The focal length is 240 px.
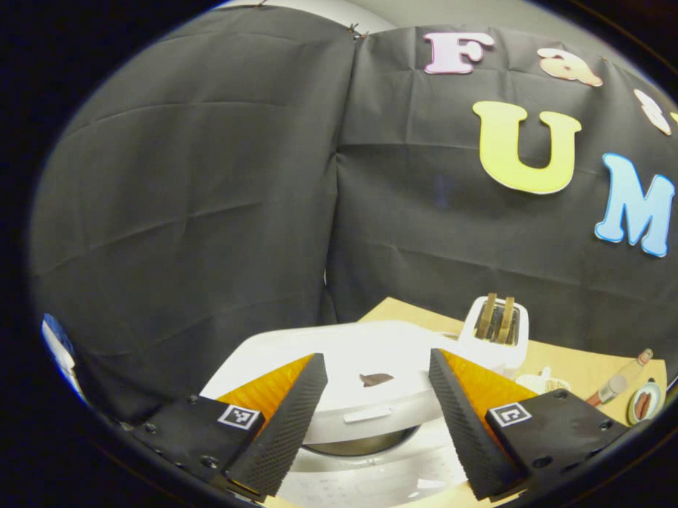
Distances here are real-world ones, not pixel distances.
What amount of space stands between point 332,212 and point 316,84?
1.951ft

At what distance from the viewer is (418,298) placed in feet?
2.679

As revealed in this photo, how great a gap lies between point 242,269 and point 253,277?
57mm

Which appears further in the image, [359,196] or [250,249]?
[359,196]

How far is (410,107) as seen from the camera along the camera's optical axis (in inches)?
24.50

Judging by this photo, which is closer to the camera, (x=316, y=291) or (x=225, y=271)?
(x=225, y=271)

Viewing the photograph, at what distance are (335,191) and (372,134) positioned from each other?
0.943 ft

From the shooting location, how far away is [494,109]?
0.460 m

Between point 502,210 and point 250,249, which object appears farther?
point 250,249

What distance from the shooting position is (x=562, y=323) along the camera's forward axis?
1.583 feet

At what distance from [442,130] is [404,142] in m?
0.139

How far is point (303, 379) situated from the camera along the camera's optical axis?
0.374 ft

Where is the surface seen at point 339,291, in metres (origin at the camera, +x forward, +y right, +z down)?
(1.051, -0.003, 0.190)

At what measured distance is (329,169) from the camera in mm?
836

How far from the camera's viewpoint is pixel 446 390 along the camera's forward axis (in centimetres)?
9.5

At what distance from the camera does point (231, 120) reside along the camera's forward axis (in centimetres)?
54.8

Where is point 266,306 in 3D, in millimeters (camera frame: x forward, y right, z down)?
(811, -270, 214)
